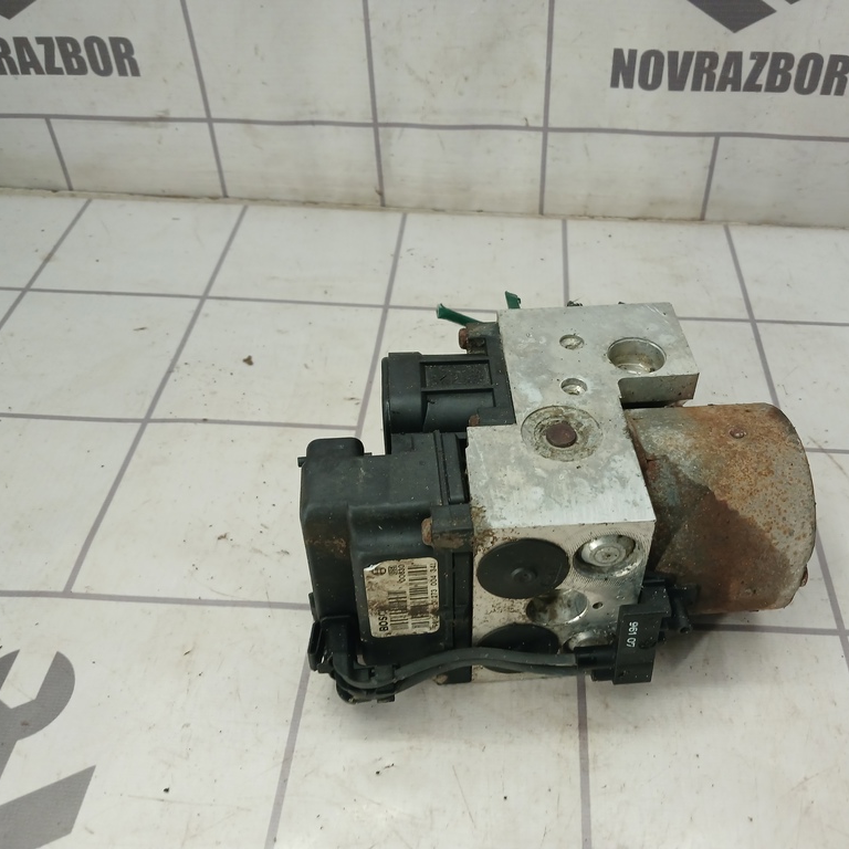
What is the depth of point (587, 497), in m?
0.285
